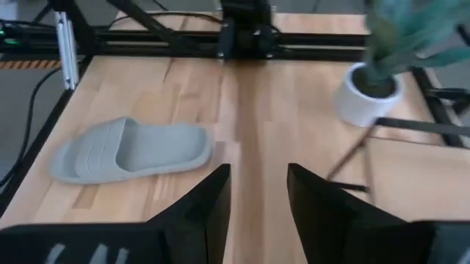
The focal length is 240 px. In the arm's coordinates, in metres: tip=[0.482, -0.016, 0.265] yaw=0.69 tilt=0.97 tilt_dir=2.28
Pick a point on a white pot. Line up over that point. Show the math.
White pot: at (369, 99)
Spot straight below the gripper: (250, 258)
Error right in the image ≈ 0.200 m
Error up in the image ≈ 0.225 m
Image right, in the arm's axes = (cos(yaw), sin(yaw)) = (cos(0.69), sin(0.69)) = (0.771, 0.637)
Image up, in the arm's axes = (-sin(yaw), cos(yaw)) = (-0.637, 0.771)
Move = error right * image right + error up * image up = 0.200 * (0.771, 0.637) + 0.225 * (-0.637, 0.771) = (0.011, 0.301) m
Target = tip + move = (0.482, -0.016) + (0.011, 0.301) = (0.493, 0.285) m
Length of the move = sqrt(0.011^2 + 0.301^2) = 0.301 m
Lined up before the move (within 0.02 m)? 0.301 >= 0.02, so no
